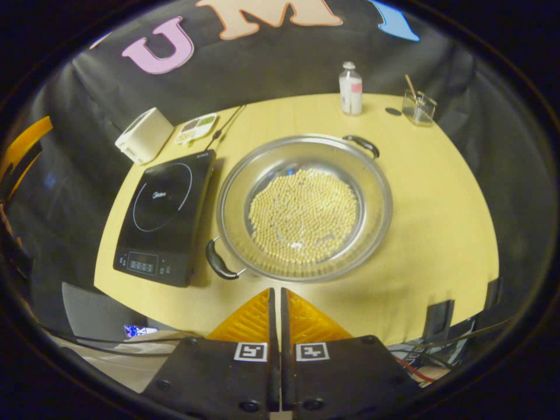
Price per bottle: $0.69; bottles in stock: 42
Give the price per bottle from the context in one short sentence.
The price per bottle is $0.69.

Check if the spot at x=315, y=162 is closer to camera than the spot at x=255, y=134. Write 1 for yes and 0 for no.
1

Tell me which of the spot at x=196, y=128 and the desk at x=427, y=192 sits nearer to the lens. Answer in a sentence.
That's the desk.

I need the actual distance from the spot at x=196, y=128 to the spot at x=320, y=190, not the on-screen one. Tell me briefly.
Best guess: 21.8in.

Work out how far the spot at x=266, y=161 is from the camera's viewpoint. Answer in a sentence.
The spot at x=266, y=161 sits about 14.8in away.

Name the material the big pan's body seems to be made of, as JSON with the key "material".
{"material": "metal"}

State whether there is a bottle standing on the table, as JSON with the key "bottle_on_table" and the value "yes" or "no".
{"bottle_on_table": "yes"}

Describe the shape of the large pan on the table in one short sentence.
The large pan is round.

